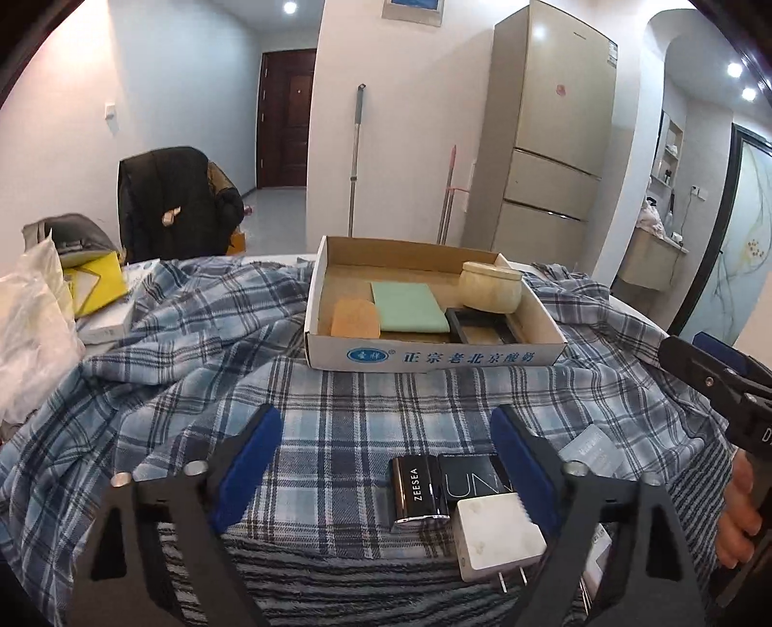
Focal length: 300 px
Prompt: Which vertical line of a 3x3 composition grid lies farther from the fridge at pixel (554,130): left or right? Return JSON.
Response: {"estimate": "left"}

Prompt: If you covered the left half of this photo with your hand, would most of the fridge at pixel (554,130) still be visible? Return JSON.
Response: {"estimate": "yes"}

